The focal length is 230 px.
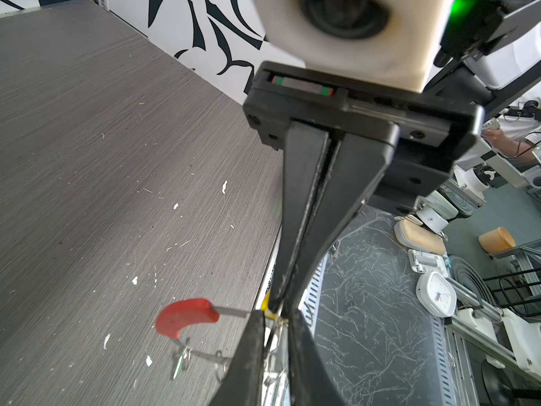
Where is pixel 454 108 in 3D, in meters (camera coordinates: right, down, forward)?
(0.073, -0.035, 0.086)

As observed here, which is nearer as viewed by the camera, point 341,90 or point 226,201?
point 341,90

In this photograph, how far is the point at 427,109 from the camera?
90 mm

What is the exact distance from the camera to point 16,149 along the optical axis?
0.368m

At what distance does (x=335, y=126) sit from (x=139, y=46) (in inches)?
29.00

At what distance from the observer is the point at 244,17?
0.577 m

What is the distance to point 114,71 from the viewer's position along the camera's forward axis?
0.527 meters

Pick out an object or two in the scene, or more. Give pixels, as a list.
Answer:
- red-sleeved thin silver wire keyring (185,316)
- tiny yellow-capped silver key (268,312)

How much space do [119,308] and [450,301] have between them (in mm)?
745

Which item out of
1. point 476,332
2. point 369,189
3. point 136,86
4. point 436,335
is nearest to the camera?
point 369,189

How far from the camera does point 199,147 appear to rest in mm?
531

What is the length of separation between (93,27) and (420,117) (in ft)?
2.600

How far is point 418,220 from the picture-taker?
0.699 m

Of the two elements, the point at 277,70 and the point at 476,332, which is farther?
the point at 476,332

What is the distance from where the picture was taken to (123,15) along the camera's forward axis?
26.32 inches

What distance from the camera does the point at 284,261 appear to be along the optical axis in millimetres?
99

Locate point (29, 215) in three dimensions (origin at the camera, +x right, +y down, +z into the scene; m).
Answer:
(-0.350, 0.016, 0.337)

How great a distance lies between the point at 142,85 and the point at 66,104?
0.531ft
